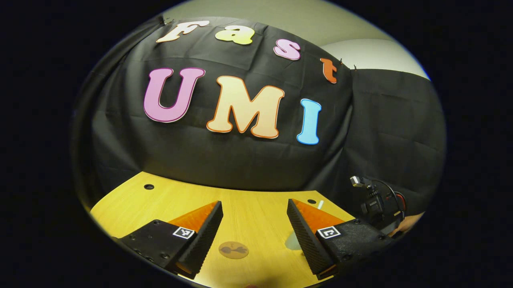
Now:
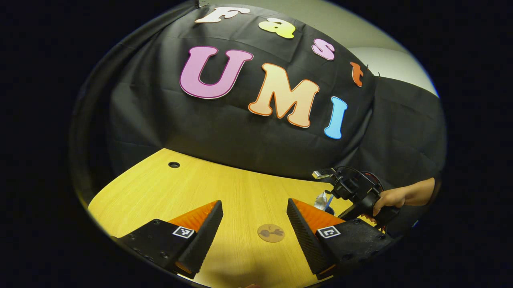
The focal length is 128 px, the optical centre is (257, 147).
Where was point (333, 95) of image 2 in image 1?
[303, 97]
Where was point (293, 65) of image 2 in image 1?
[253, 73]
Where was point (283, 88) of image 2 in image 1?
[242, 99]
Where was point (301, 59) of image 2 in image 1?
[262, 65]
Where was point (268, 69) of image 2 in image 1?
[223, 81]
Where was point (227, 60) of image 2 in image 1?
[181, 80]
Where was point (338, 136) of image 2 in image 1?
[315, 140]
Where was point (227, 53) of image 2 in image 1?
[181, 72]
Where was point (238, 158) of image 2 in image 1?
[208, 177]
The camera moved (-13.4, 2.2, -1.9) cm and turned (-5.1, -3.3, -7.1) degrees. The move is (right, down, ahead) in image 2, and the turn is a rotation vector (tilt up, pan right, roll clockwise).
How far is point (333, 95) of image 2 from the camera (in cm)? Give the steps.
Match in image 1: (303, 97)
Lens distortion: too large to triangulate
Depth: about 65.3 cm
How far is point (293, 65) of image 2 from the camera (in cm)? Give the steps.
Match in image 1: (253, 73)
Lens distortion: too large to triangulate
Depth: about 53.3 cm
